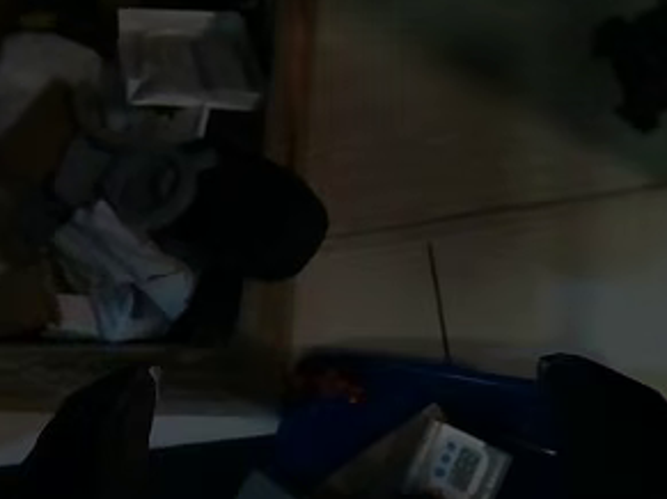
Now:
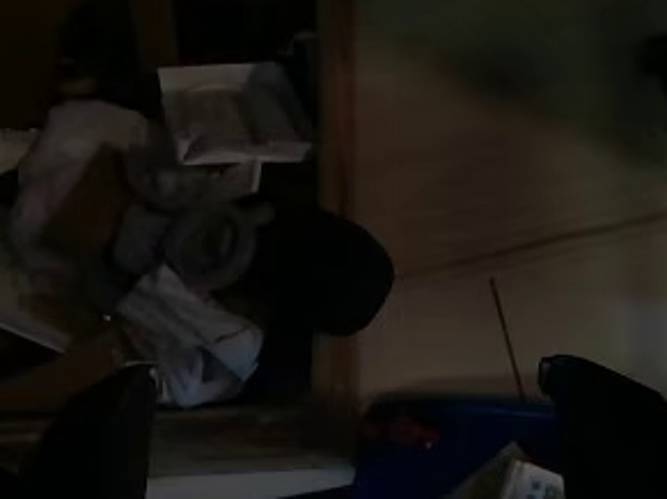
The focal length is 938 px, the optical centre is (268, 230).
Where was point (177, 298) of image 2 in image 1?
[112, 234]
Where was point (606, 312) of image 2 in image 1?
[536, 285]
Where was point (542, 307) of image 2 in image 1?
[475, 276]
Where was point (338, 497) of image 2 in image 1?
[260, 445]
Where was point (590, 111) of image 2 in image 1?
[541, 88]
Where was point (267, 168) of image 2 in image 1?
[214, 114]
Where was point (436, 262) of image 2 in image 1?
[378, 223]
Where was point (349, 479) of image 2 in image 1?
[273, 428]
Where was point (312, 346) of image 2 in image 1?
[242, 292]
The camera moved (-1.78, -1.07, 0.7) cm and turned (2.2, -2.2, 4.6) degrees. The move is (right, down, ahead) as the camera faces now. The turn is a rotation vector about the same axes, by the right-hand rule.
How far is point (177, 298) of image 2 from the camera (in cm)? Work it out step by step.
Same point in image 1: (112, 234)
Lens distortion: small
Corrected for the turn = (112, 234) rotated by (-2.2, 2.2, -4.6) degrees = (151, 281)
Disparity in x = 151 - 177 = -26 px
Pixels from centre = 151 - 268 = -117 px
Depth = (focal length * move right - pixels from centre * move ahead) / disparity = (938 * (-1.78) - (-117) * 0.7) / (-26) = (-1669.64 - (-81.9)) / (-26) = -1587.74 / (-26) = 61.1 cm
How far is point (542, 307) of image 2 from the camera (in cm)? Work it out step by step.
Same point in image 1: (475, 276)
Lens distortion: small
Corrected for the turn = (475, 276) rotated by (-2.2, 2.2, -4.6) degrees = (518, 294)
Disparity in x = 518 - 542 = -24 px
Pixels from centre = 518 - 268 = 250 px
Depth = (focal length * move right - pixels from centre * move ahead) / disparity = (938 * (-1.78) - 250 * 0.7) / (-24) = (-1669.64 - 175) / (-24) = -1844.64 / (-24) = 76.9 cm
